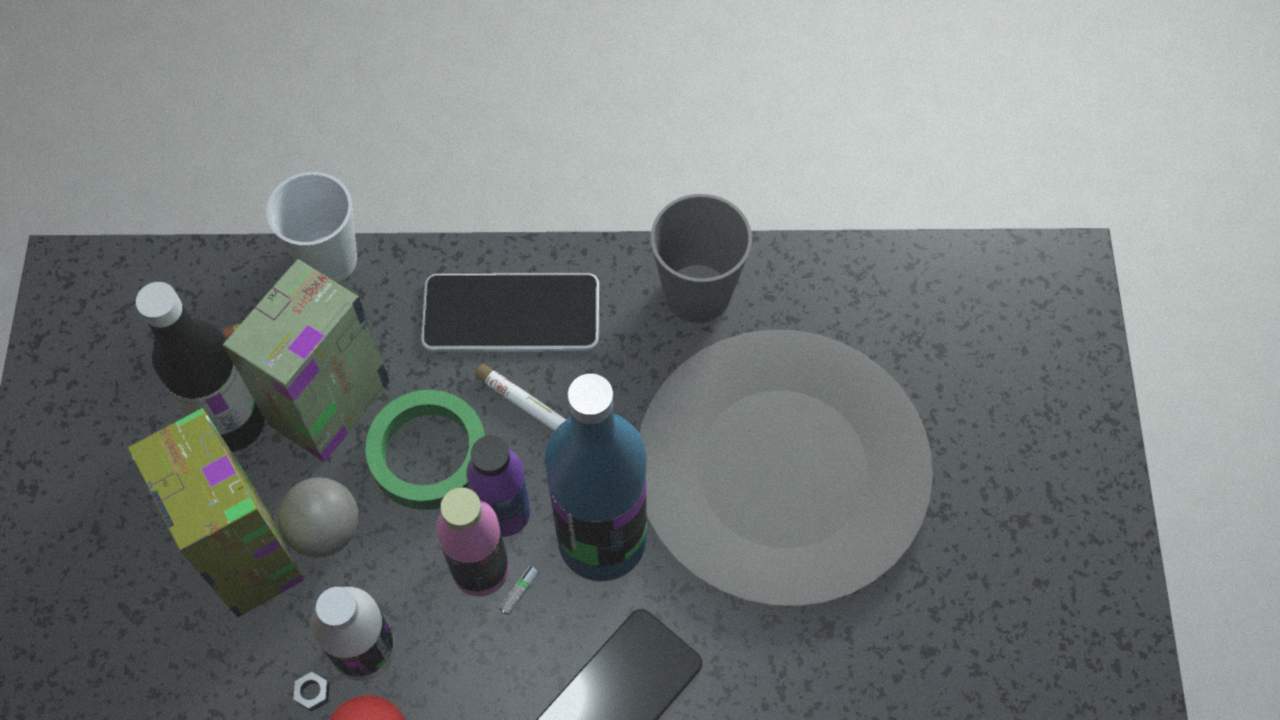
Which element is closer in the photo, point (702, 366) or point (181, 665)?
point (181, 665)

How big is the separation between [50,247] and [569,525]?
1.987 feet

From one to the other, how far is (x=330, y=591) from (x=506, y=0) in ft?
4.552

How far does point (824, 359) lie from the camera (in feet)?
4.475

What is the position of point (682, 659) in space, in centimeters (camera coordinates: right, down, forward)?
(3.5, 24.6, 125.3)

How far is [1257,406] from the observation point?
2.041 meters

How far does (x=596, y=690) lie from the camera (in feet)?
4.074

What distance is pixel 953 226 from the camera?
7.096ft

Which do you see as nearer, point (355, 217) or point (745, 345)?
point (745, 345)

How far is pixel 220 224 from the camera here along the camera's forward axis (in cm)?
216.9

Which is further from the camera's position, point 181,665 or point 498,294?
point 498,294

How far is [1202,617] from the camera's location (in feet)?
6.286

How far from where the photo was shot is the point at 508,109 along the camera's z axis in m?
2.252

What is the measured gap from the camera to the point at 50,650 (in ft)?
4.154

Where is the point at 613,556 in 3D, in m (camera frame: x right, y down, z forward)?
(-0.021, 0.159, 1.235)

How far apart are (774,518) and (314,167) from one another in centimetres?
115.2

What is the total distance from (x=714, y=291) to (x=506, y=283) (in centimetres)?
20.4
